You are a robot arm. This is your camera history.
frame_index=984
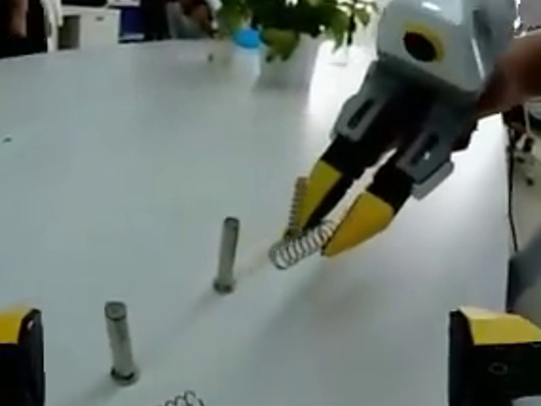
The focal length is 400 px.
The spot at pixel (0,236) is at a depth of 28.5 cm.
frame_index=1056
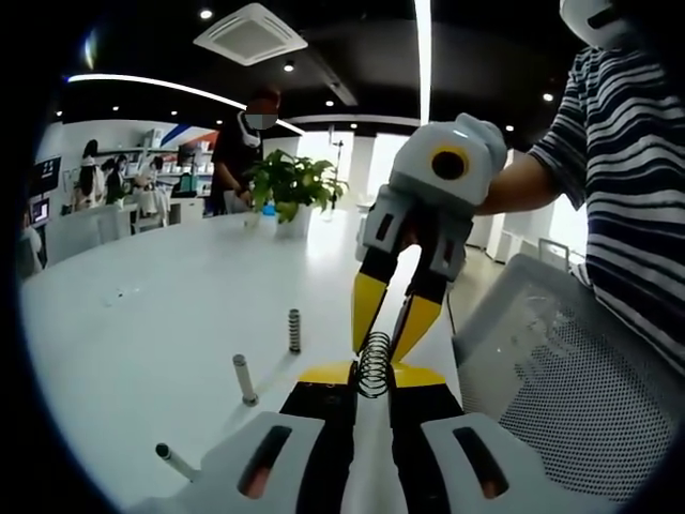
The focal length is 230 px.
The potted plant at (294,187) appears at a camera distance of 71.0 cm.
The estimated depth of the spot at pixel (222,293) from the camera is 35.3 cm.
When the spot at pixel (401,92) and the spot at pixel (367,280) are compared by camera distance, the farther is the spot at pixel (401,92).
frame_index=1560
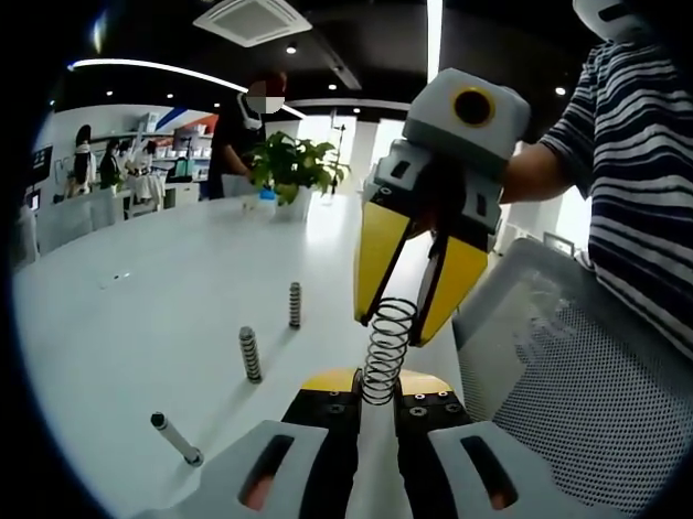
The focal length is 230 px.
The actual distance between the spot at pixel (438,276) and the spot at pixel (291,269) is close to 37.9 cm.
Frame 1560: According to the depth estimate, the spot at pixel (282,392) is 17.9 cm from the camera.
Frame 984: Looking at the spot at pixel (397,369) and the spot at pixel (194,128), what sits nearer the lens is the spot at pixel (397,369).
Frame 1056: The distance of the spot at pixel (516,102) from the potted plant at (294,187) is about 337.8 cm.
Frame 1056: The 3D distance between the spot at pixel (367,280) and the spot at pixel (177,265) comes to 54.5 cm.
